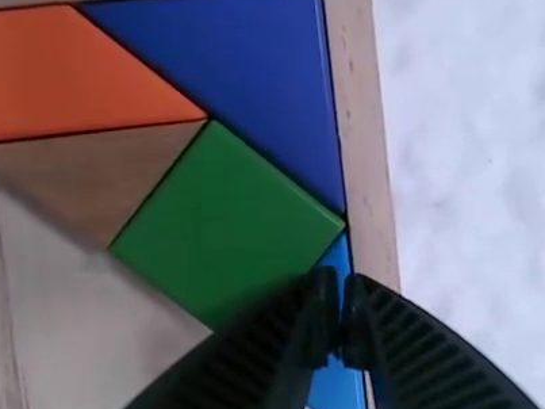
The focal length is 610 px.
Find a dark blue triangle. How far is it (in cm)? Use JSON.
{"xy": [245, 65], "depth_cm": 12.8}
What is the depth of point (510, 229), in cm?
14.4
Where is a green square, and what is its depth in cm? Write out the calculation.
Location: (225, 220)
Endpoints: (176, 302), (279, 171)
Size in the image = sqrt((279 - 176)**2 + (302 - 171)**2) = 167 px
Actual size ~ 3.6 cm
Depth = focal length * actual size / size in the image = 610 * 3.6 / 167 = 13.1 cm
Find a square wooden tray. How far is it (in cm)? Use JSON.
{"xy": [350, 37], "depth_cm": 13.0}
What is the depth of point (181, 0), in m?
0.127
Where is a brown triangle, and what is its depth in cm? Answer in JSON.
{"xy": [95, 180], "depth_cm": 12.9}
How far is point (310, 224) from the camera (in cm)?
13.3
